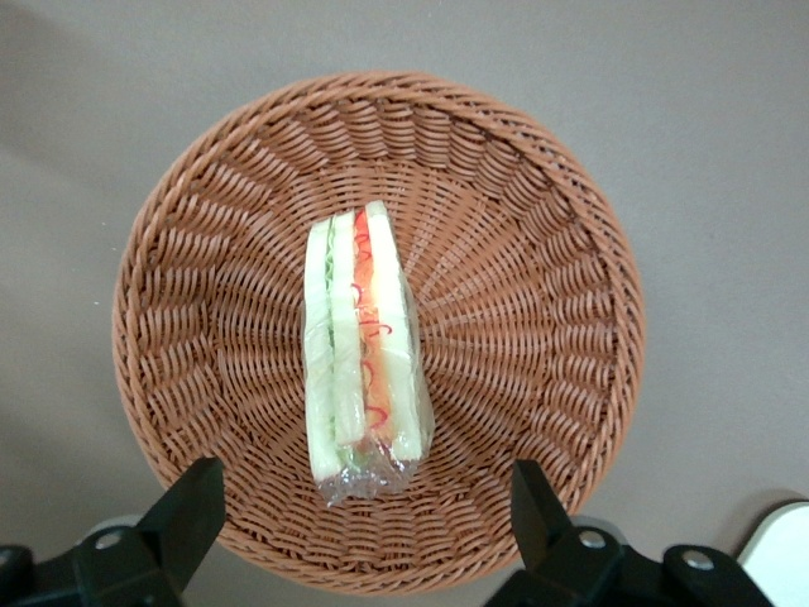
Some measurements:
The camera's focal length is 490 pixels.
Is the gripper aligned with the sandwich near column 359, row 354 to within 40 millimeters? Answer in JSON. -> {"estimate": true}
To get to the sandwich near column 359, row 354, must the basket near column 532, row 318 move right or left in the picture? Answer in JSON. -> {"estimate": "left"}
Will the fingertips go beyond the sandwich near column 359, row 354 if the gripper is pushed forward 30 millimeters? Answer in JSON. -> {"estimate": false}
